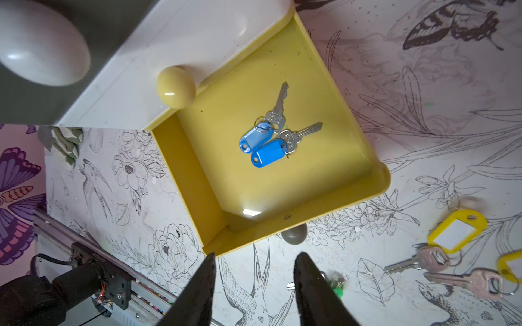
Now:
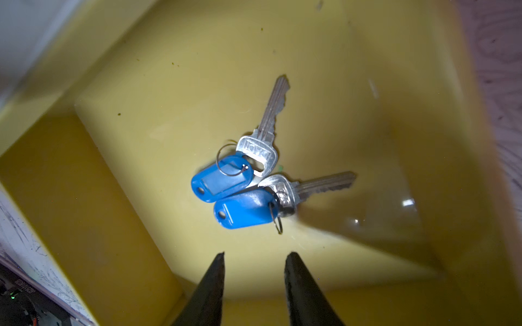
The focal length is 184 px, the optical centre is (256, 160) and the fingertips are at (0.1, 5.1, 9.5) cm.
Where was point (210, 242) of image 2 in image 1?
[249, 180]
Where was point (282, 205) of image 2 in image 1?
[288, 146]
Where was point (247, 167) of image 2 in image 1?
[270, 128]
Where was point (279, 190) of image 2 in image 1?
[286, 138]
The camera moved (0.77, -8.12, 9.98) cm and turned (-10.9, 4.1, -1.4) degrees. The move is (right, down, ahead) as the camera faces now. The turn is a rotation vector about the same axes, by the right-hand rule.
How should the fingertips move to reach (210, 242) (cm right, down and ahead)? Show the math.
Same point in image 1: (249, 180)
Lens distortion: small
Without the rotation = (249, 180) rotated by (10.9, -4.1, 1.4) degrees = (236, 145)
Disparity in y = 145 − 242 = -97 px
Pixels from centre = 145 − 160 = -15 px
Depth = (focal length × move down − pixels from centre × move ahead) / disparity = (184 × (-8.12) − (-15) × 9.98) / (-97) = (-1494.08 − (-149.7)) / (-97) = -1344.38 / (-97) = 13.9 cm
Right of the camera ≈ -3.4 cm
Down from the camera ≈ 5.7 cm
From the fingertips = (right, down, depth) − fingertips = (-3.4, 5.7, 13.9) − (0.1, 5.1, 9.5) = (-3.5, 0.6, 4.4) cm
Between the fingers? no
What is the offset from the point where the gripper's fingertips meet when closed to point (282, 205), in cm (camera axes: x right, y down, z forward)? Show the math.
Same point in image 1: (288, 146)
Lens distortion: small
Without the rotation = (288, 146) rotated by (10.9, -4.1, 1.4) degrees = (276, 111)
Disparity in y = 111 − 205 = -94 px
Pixels from centre = 111 − 160 = -49 px
Depth = (focal length × move down − pixels from centre × move ahead) / disparity = (184 × (-8.12) − (-49) × 9.98) / (-94) = (-1494.08 − (-489.02)) / (-94) = -1005.06 / (-94) = 10.7 cm
Right of the camera ≈ 1.5 cm
Down from the camera ≈ 2.4 cm
From the fingertips = (right, down, depth) − fingertips = (1.5, 2.4, 10.7) − (0.1, 5.1, 9.5) = (1.4, -2.7, 1.2) cm
Between the fingers? no
